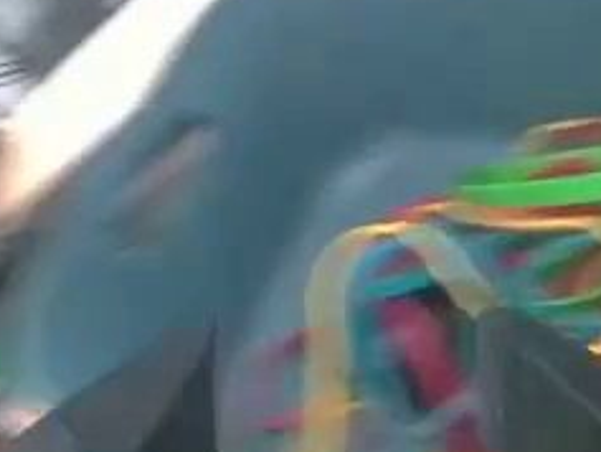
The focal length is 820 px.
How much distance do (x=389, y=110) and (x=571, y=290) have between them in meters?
0.101

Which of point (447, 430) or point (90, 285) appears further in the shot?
point (90, 285)

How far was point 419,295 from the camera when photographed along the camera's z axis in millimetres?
206

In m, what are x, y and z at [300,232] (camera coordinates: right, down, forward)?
(0.000, 0.002, 0.278)

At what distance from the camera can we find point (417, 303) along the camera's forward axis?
0.206m

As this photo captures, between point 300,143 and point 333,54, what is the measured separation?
32 mm

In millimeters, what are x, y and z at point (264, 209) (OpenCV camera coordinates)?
(-12, -5, 270)

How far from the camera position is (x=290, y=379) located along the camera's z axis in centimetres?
25.2

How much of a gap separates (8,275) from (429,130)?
0.602 feet

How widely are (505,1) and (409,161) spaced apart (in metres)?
0.071

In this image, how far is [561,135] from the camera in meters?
0.232

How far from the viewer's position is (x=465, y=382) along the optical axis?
19.4cm

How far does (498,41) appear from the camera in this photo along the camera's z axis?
226mm

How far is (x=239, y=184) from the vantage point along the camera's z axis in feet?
0.858

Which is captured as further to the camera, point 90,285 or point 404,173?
point 404,173

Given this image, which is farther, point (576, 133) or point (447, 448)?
point (576, 133)

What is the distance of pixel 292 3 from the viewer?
0.249m

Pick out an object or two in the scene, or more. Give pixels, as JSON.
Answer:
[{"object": "yellow band", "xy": [328, 354]}]
